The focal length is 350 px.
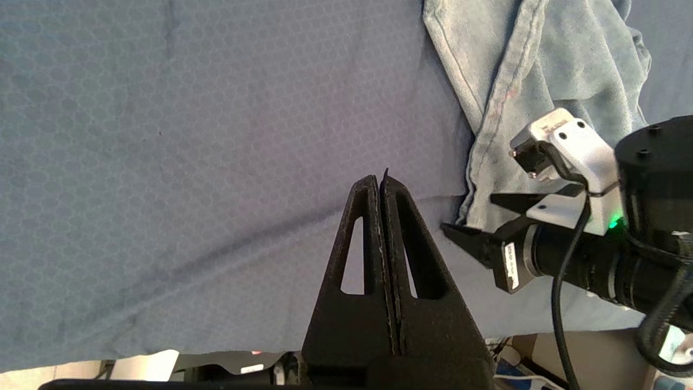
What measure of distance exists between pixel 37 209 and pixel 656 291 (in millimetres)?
366

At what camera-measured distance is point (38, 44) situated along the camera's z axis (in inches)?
6.78

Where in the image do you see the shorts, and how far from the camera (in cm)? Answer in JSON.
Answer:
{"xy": [541, 71], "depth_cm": 35.7}

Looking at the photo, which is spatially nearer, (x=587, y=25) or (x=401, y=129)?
(x=401, y=129)

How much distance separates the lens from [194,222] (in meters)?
0.229

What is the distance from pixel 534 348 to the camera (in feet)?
4.640

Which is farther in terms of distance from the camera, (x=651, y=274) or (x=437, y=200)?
(x=437, y=200)

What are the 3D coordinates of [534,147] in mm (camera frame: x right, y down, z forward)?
(141, -41, 268)

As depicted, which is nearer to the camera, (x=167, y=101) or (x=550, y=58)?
(x=167, y=101)

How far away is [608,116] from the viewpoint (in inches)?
16.74

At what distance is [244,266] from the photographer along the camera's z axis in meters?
0.256

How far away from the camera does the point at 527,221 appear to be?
0.292 meters

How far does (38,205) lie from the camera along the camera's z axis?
18.7 centimetres

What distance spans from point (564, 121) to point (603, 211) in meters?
0.071

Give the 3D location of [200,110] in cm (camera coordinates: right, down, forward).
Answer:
(-9.2, -5.6, 21.7)

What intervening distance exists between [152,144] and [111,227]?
5.5 cm

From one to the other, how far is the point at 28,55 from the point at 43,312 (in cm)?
14.1

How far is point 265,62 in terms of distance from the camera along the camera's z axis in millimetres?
231
